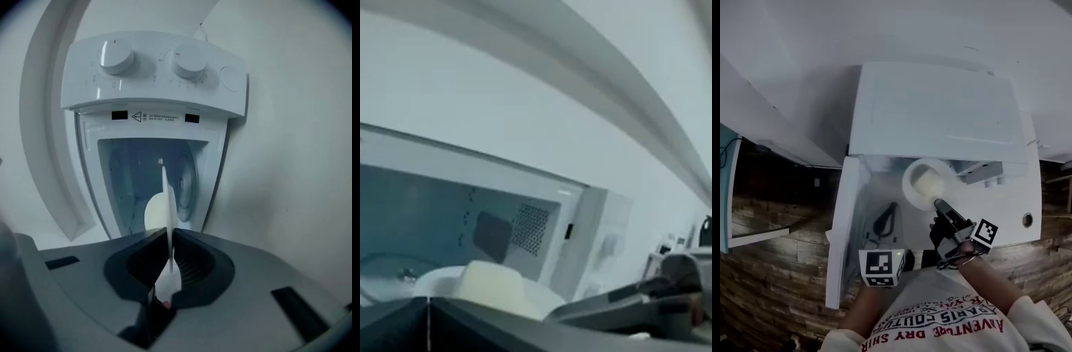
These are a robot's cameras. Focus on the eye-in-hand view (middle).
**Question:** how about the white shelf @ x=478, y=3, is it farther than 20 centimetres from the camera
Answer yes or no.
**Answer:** yes

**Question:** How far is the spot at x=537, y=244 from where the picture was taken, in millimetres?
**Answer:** 316 millimetres or so.

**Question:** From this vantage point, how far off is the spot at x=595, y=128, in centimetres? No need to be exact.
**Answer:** It's about 91 centimetres away.

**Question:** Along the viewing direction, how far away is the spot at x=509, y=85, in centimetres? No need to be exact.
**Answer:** 61 centimetres.

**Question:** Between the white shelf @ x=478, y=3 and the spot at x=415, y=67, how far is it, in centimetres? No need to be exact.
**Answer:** approx 27 centimetres

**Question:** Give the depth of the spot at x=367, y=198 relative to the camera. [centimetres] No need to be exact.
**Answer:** Around 33 centimetres.

